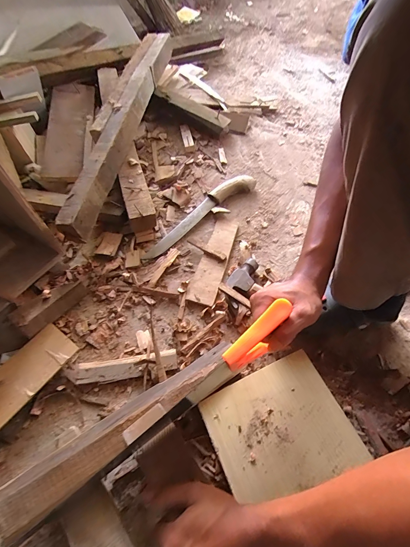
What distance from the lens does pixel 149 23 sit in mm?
1676

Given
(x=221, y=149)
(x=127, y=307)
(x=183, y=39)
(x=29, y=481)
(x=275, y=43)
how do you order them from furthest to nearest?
(x=275, y=43), (x=183, y=39), (x=221, y=149), (x=127, y=307), (x=29, y=481)

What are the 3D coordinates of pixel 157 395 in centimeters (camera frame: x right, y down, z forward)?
(-7.0, 18.2, 42.1)

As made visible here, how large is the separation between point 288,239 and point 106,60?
87.7 cm

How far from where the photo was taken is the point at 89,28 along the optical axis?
109.0cm

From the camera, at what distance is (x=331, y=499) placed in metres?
0.213

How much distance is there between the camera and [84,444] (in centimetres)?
37.1

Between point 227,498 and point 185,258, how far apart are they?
44.8cm

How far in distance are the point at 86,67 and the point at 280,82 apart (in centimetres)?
76.6

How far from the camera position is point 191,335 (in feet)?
1.778

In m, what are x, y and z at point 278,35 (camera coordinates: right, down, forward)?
(0.380, -1.219, 1.481)

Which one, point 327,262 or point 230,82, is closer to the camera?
point 327,262

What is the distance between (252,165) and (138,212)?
385 millimetres

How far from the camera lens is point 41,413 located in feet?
1.547

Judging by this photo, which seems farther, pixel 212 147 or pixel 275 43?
pixel 275 43

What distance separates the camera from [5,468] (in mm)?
430

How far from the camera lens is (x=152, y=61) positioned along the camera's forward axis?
881 mm

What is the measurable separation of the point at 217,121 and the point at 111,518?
0.979 m

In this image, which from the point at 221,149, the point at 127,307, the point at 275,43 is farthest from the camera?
the point at 275,43

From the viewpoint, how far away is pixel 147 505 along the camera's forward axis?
0.397 meters

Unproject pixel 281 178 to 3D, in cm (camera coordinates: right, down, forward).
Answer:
(21.3, -26.6, 79.8)

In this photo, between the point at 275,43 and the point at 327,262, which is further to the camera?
the point at 275,43

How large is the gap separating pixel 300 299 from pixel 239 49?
1.554m
